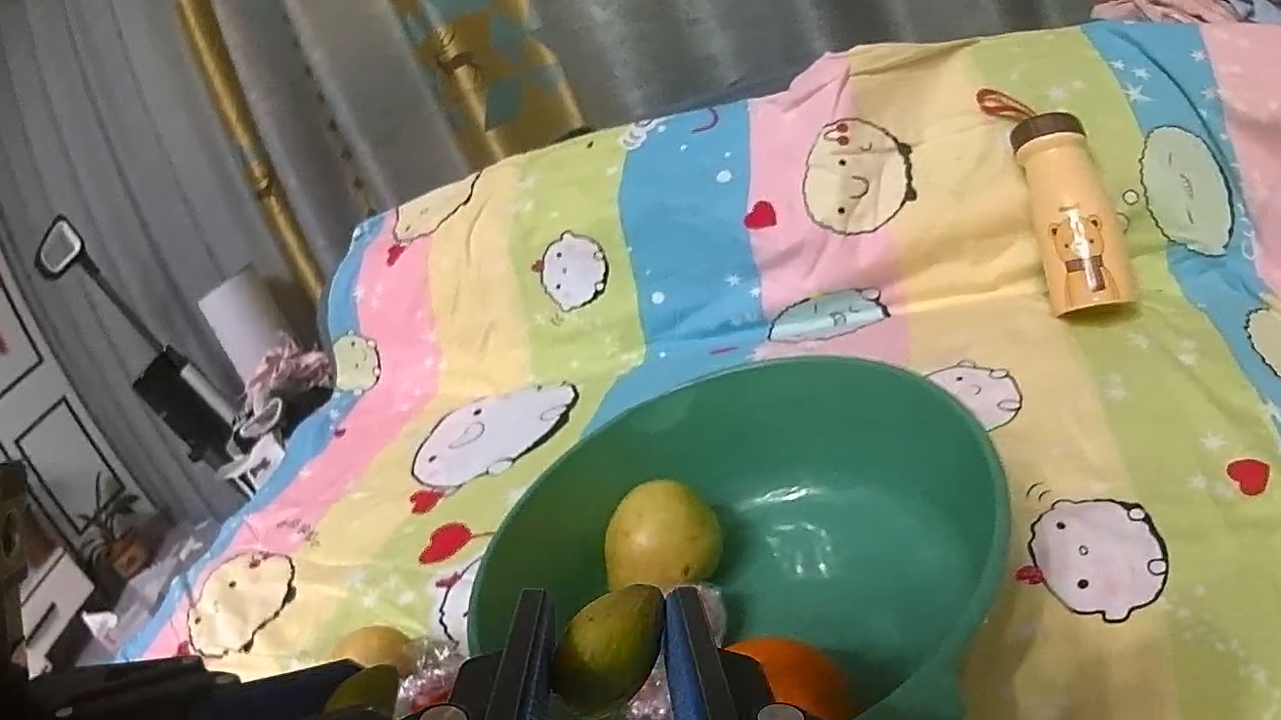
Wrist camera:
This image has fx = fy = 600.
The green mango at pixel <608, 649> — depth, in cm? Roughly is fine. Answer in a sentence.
Along the camera's viewing axis, the green mango at pixel <608, 649> is 11 cm out.

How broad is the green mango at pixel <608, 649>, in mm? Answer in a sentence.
The width across the green mango at pixel <608, 649> works out to 18 mm.

